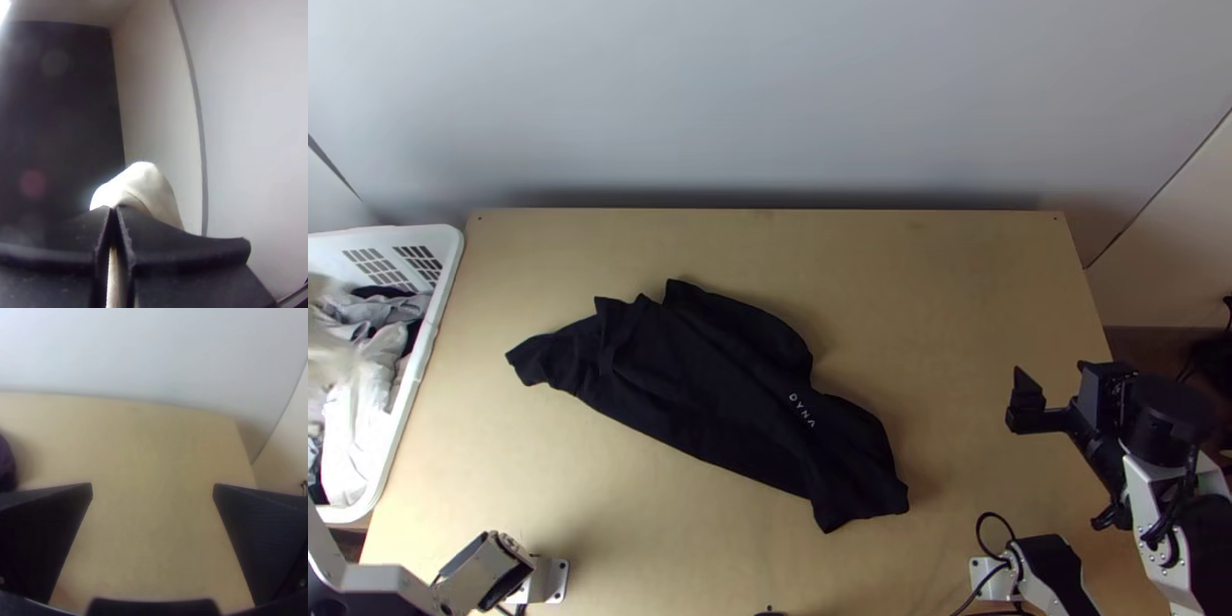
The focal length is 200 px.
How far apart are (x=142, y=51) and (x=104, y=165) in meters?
0.688

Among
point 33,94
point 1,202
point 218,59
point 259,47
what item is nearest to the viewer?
point 259,47

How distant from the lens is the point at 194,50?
72.0 cm

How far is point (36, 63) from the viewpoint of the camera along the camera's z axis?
88.9 centimetres

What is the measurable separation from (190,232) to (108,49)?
46.82 inches

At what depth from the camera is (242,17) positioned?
515 mm

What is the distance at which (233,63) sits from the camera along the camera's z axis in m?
0.599

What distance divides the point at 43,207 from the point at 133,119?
2.294 feet

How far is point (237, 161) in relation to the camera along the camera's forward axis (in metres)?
0.645

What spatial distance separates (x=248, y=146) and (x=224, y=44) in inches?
14.50

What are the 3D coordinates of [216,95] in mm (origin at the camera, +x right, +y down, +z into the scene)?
(239, -213, 684)

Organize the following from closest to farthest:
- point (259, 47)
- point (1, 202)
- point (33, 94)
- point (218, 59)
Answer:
point (259, 47), point (218, 59), point (1, 202), point (33, 94)

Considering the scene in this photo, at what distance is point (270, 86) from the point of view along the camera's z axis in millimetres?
508

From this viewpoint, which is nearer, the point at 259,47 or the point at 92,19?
the point at 259,47

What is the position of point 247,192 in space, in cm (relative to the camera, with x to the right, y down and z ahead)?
(32.8, 12.6, 61.3)

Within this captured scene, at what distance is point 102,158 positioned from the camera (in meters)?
1.114

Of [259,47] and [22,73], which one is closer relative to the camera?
[259,47]

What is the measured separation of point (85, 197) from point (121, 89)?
69.1 centimetres

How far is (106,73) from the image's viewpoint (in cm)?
115.5

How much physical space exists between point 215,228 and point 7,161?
102.9 centimetres

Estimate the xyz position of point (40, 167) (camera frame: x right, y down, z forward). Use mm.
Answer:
(-586, 70, 897)

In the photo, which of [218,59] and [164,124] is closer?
[218,59]

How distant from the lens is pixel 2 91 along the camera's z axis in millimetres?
776
